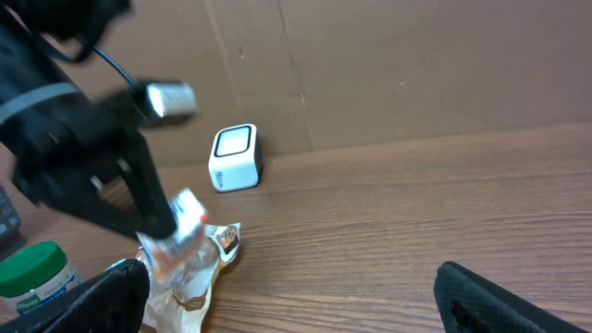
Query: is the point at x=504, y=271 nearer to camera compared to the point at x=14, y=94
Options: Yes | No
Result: No
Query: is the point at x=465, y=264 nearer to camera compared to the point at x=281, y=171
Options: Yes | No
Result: Yes
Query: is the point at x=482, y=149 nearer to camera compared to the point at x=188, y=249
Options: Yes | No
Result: No
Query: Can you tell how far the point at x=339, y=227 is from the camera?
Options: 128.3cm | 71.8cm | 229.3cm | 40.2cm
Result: 40.2cm
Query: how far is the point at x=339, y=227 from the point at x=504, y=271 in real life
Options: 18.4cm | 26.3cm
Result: 18.4cm
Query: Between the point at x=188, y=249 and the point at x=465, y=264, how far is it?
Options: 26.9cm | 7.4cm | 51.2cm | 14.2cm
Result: 26.9cm
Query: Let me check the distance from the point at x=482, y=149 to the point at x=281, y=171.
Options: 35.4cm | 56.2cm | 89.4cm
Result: 35.4cm
